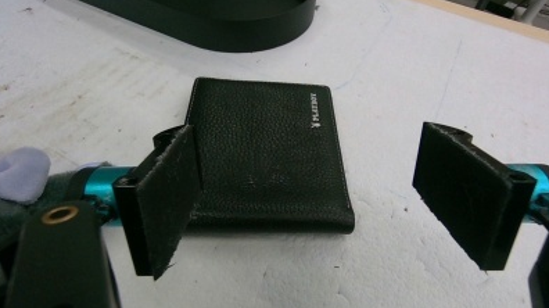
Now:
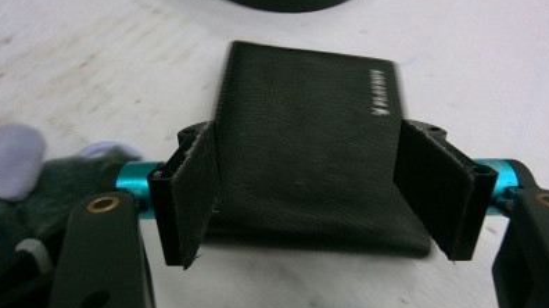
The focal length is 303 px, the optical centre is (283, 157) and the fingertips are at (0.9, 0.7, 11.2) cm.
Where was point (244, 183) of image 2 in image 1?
[208, 185]
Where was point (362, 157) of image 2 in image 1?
[300, 160]
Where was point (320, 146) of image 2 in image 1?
[267, 153]
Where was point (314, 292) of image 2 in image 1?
[266, 265]
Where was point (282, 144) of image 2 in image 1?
[236, 154]
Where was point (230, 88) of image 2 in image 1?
[195, 114]
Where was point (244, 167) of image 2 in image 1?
[207, 173]
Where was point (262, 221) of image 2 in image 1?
[222, 211]
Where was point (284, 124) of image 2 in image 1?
[238, 139]
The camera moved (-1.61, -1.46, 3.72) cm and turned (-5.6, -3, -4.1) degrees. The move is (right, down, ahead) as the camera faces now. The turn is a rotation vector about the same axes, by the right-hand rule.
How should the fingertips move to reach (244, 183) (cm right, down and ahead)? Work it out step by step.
Match in image 1: (208, 185)
Lens distortion: small
Corrected for the turn = (208, 185) rotated by (5.6, 3, 4.1) degrees = (224, 150)
Disparity in y = 150 - 183 = -33 px
Pixels from centre = 150 - 157 = -7 px
Depth = (focal length * move down - pixels from centre * move ahead) / disparity = (303 * (-1.46) - (-7) * 3.72) / (-33) = (-442.38 - (-26.04)) / (-33) = -416.34 / (-33) = 12.6 cm
Right of the camera = (x - centre x) * depth / focal length = (244 - 283) * 12.6 / 303 = -1.6 cm
Down from the camera = (y - centre y) * depth / focal length = (183 - 157) * 12.6 / 303 = 1.1 cm
From the fingertips = (right, down, depth) - fingertips = (-1.6, 1.1, 12.6) - (0.9, 0.7, 11.2) = (-2.5, 0.4, 1.4) cm
Between the fingers? maybe
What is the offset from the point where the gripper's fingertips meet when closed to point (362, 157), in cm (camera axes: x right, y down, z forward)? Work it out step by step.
Match in image 1: (300, 160)
Lens distortion: small
Corrected for the turn = (300, 160) rotated by (5.6, 3, 4.1) degrees = (317, 132)
Disparity in x = 317 - 362 = -45 px
Pixels from centre = 317 - 283 = 34 px
Depth = (focal length * move right - pixels from centre * move ahead) / disparity = (303 * (-1.61) - 34 * 3.72) / (-45) = (-487.83 - 126.48) / (-45) = -614.31 / (-45) = 13.7 cm
Right of the camera = (x - centre x) * depth / focal length = (362 - 283) * 13.7 / 303 = 3.6 cm
Down from the camera = (y - centre y) * depth / focal length = (157 - 157) * 13.7 / 303 = 0.0 cm
From the fingertips = (right, down, depth) - fingertips = (3.6, 0.0, 13.7) - (0.9, 0.7, 11.2) = (2.7, -0.7, 2.5) cm
Between the fingers? no
